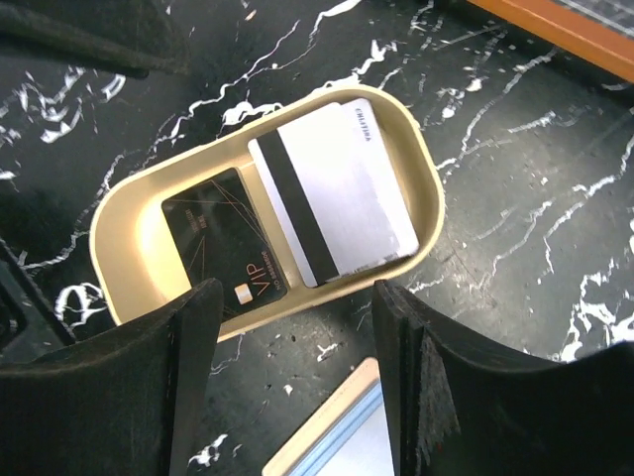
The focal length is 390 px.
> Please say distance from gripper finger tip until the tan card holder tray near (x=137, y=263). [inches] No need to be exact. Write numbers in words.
Six inches
